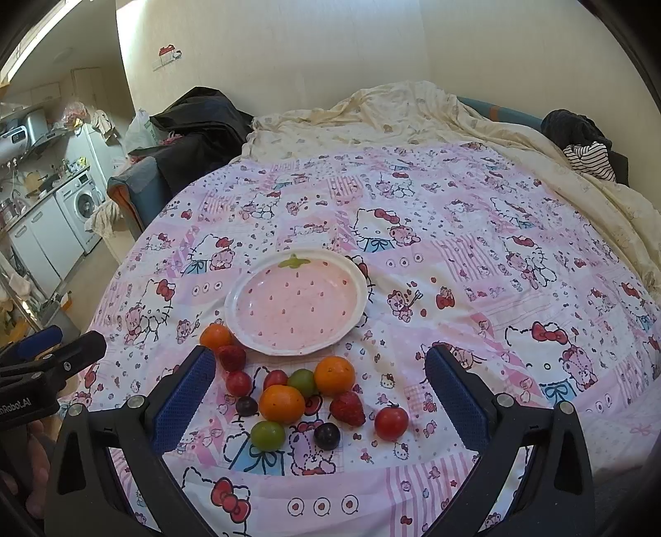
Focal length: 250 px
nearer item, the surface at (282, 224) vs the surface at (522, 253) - The surface at (522, 253).
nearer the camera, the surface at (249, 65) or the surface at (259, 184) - The surface at (259, 184).
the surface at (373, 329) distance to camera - 0.297 m.
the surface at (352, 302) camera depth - 0.344 m.
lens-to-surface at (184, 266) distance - 0.429 m.
